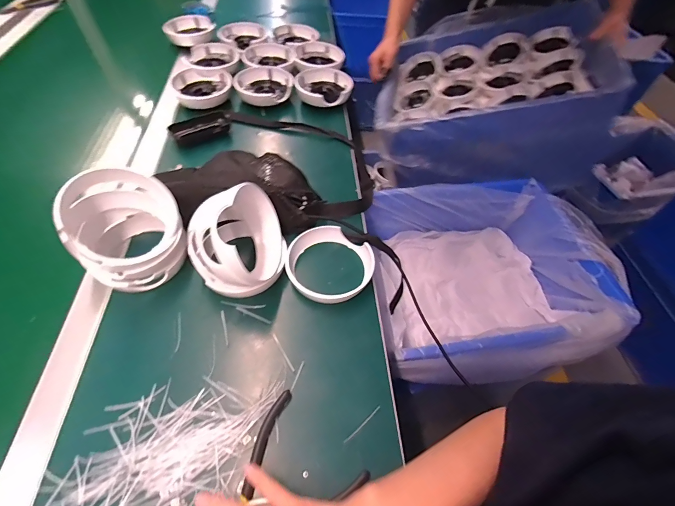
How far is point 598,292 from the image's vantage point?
0.715 metres

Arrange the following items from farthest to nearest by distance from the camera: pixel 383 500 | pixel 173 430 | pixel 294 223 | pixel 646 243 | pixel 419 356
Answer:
pixel 646 243 > pixel 419 356 > pixel 294 223 > pixel 173 430 > pixel 383 500

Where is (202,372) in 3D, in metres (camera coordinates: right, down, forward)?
(-0.154, 0.136, 0.381)

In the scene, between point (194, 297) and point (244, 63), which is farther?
point (244, 63)

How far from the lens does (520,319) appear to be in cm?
85.0

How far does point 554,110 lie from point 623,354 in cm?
93.2

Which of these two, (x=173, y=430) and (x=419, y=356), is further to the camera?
(x=419, y=356)

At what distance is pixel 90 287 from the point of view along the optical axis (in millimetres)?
440

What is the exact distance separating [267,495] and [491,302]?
75.7 centimetres

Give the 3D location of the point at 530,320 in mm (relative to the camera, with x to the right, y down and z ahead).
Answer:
(488, 171, 847)

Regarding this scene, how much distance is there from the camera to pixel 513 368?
24.75 inches

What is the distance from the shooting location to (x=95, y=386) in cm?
36.4

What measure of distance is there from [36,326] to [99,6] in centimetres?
117.2

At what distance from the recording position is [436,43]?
104.7cm

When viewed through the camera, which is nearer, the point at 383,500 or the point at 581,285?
the point at 383,500

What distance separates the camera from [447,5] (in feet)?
3.589

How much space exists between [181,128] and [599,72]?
97.6cm

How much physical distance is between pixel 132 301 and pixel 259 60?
642mm

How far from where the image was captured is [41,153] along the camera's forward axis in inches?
33.47

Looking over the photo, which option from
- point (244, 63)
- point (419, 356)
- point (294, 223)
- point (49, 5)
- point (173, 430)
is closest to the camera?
point (173, 430)

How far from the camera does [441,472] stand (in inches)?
10.54

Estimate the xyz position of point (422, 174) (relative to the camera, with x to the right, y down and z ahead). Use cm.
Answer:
(24.0, -22.3, 95.0)

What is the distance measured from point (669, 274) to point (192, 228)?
1432 millimetres
